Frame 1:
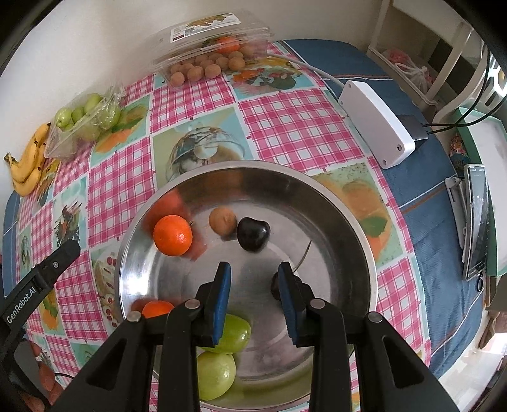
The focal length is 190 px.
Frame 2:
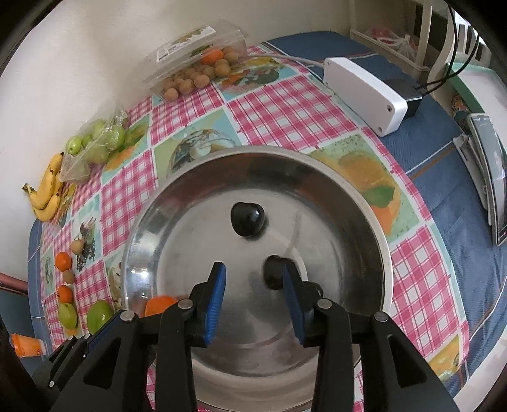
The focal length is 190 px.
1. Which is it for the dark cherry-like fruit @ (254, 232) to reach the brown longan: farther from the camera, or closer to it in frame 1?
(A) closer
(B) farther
B
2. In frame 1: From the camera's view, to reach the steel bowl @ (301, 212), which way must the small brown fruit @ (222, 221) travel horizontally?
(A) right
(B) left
A
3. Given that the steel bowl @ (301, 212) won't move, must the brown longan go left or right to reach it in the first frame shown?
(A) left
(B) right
B
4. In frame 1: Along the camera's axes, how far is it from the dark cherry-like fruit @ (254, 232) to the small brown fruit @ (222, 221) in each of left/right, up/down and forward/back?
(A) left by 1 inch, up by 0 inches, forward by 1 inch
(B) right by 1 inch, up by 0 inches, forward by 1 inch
A
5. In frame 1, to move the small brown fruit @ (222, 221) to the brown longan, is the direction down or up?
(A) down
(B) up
B
